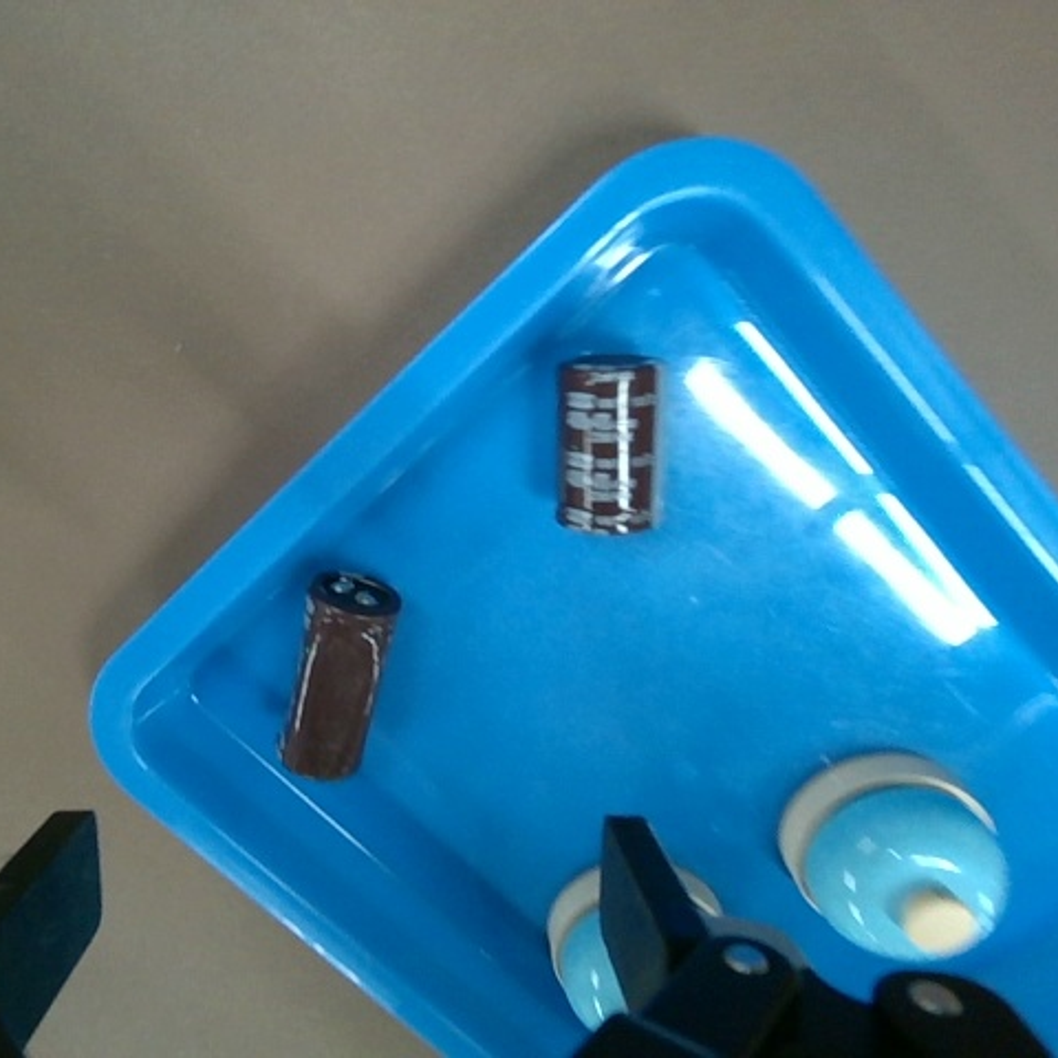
If the dark maroon capacitor located at (605, 391) tows the dark brown capacitor located at (349, 616) behind it, which way is the pair heading in the image, left or right?
Answer:
right
If the robot grabbed the dark brown capacitor located at (349, 616) when it meant to grab the dark maroon capacitor located at (605, 391), did it err to the right or left?
Answer:
left
